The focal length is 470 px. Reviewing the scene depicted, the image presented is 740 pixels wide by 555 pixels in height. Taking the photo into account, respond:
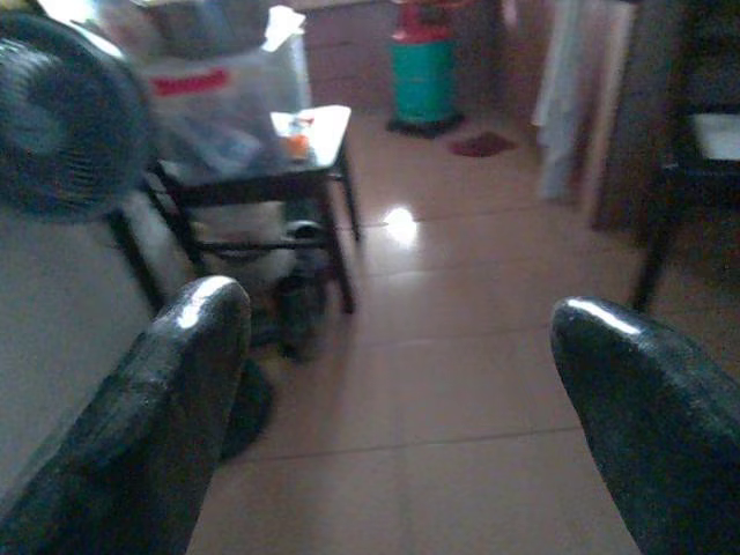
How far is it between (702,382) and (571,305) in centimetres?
2.9

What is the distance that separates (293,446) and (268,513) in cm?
12.3

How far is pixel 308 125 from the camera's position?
1.116 m

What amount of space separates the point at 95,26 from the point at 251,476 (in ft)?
2.891

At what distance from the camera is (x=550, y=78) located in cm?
130.9

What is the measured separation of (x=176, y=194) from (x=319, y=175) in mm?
303

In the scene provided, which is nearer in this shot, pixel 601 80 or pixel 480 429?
pixel 480 429

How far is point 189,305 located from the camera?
0.268 ft

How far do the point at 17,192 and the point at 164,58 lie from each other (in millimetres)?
430

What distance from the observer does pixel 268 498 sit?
832 millimetres

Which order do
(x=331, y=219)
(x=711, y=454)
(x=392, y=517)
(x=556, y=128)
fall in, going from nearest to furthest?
(x=711, y=454) < (x=392, y=517) < (x=331, y=219) < (x=556, y=128)

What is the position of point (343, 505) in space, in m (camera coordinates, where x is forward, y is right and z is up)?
(0.817, -0.051, -0.399)

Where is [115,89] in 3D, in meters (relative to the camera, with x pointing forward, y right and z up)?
(0.566, -0.312, 0.226)

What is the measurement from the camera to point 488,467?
843 millimetres

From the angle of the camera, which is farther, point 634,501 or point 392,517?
point 392,517

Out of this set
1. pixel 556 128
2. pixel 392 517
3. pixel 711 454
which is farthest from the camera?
pixel 556 128

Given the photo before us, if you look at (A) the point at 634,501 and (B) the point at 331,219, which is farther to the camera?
(B) the point at 331,219

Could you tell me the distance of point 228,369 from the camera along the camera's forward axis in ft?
0.292

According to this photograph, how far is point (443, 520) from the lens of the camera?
0.790 metres

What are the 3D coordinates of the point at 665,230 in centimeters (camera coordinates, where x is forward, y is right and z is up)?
(86.8, 54.1, 8.5)

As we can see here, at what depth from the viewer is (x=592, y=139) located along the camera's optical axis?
49.74 inches

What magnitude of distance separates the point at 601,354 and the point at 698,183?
0.913 m

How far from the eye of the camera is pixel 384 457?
870 mm
